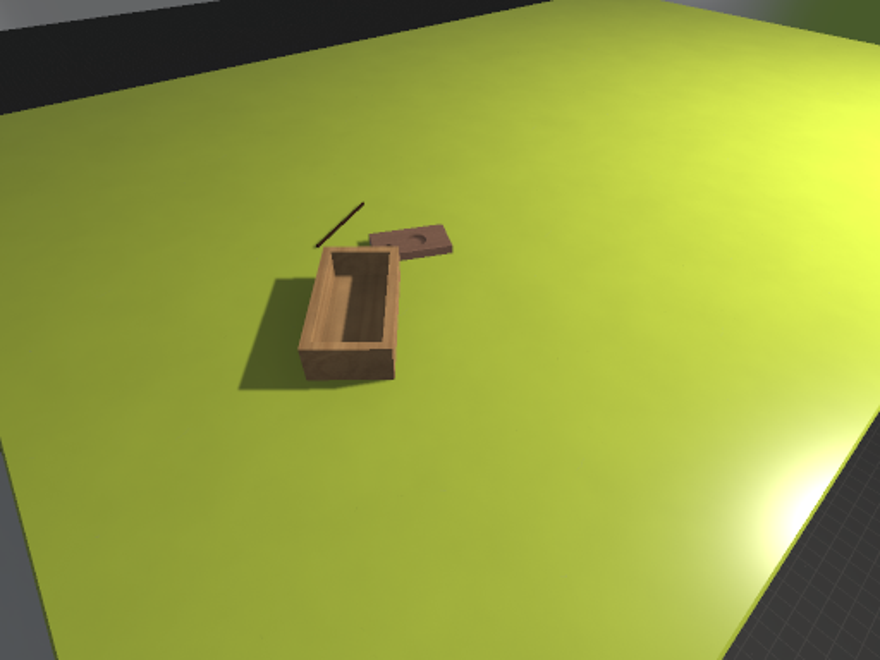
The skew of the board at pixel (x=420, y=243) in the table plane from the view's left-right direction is 15°.
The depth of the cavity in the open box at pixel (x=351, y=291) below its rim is 24 mm.
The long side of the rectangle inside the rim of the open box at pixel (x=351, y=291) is 98 mm.
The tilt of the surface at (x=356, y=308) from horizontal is 0°.
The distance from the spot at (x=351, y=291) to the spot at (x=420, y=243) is 86 mm.
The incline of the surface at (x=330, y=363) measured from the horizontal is 90°.
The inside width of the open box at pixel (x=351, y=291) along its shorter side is 46 mm.
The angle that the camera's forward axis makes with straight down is 45°.
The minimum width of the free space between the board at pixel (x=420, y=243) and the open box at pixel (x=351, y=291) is 16 mm.
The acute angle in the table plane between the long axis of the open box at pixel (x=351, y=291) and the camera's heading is 2°.
